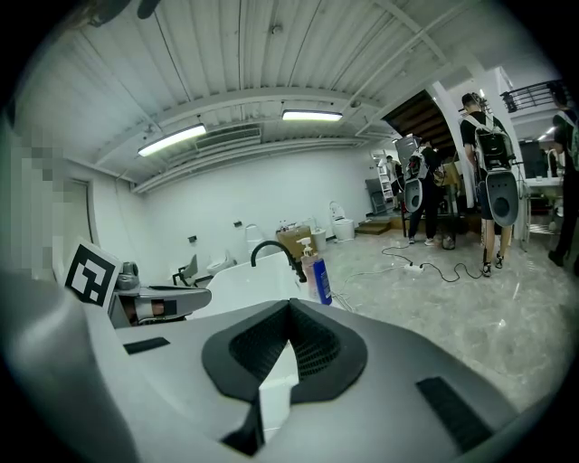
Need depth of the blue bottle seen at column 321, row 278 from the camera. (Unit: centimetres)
45.6 cm.

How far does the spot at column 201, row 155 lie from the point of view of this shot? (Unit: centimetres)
225.9 cm.

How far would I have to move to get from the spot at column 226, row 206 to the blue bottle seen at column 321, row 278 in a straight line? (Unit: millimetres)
2963 mm.

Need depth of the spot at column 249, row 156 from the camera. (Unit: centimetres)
289.3 cm.

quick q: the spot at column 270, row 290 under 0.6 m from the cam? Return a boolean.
False

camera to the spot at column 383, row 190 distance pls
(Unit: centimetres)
374.8 cm.

